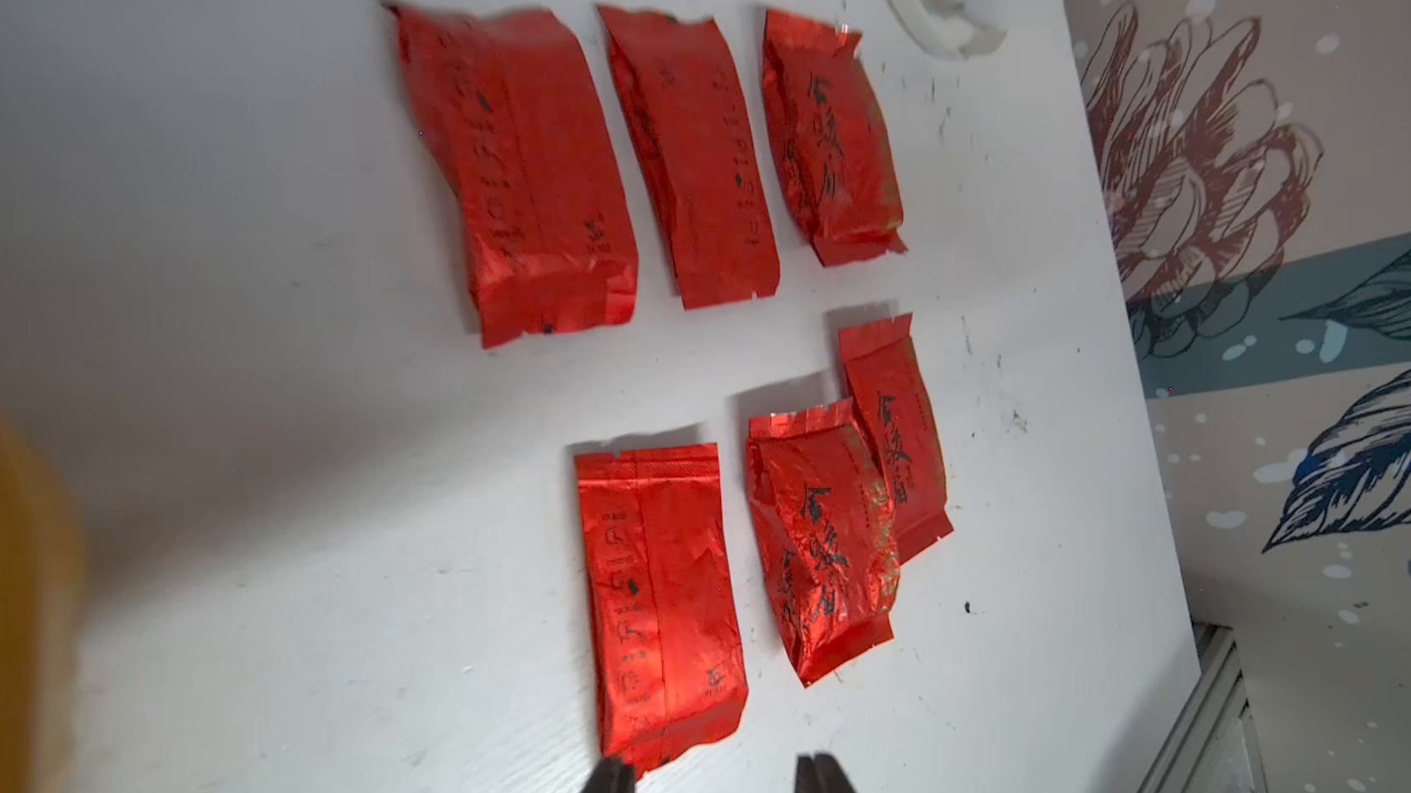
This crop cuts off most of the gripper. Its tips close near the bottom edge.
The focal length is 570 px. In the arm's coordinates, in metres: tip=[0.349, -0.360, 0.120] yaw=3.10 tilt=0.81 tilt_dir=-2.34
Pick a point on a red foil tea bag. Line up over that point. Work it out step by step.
Red foil tea bag: at (671, 672)
Where the gripper would land: (533, 656)
Offset right in the image ≈ 0.042 m
Offset up in the image ≈ -0.007 m
Image right, in the arm's axes = (cos(yaw), sin(yaw)) = (cos(3.10), sin(3.10)) = (-0.999, 0.042)
Image up, in the arm's axes = (-sin(yaw), cos(yaw)) = (-0.042, -0.999)
Move = offset right × image right + offset up × image up = 0.042 × (-0.999, 0.042) + (-0.007) × (-0.042, -0.999) = (-0.042, 0.009) m
New position = tip + move = (0.349, -0.360) + (-0.042, 0.009) = (0.307, -0.351) m
Distance to move = √((-0.042)² + 0.009²) = 0.043 m
Lined up to begin with (within 0.02 m)? 0.043 ≥ 0.02, so no
